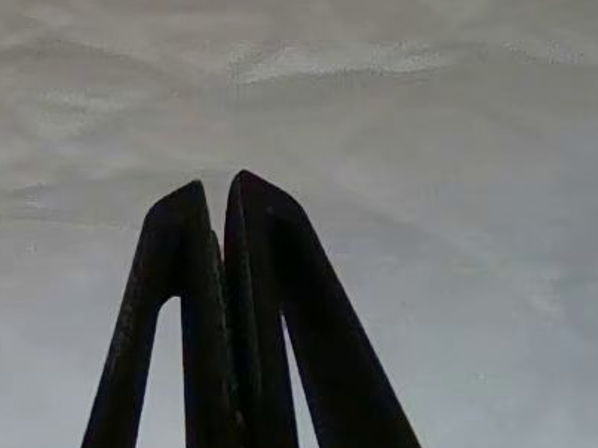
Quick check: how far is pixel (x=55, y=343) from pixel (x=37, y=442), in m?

0.049 m

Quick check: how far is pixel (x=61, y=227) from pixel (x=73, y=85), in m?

0.128 m

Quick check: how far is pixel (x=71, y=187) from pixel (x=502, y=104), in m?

0.260 m

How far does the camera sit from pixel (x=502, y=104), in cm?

59.5 cm

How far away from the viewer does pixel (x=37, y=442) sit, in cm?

39.7 cm

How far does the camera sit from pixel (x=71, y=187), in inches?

19.8 in

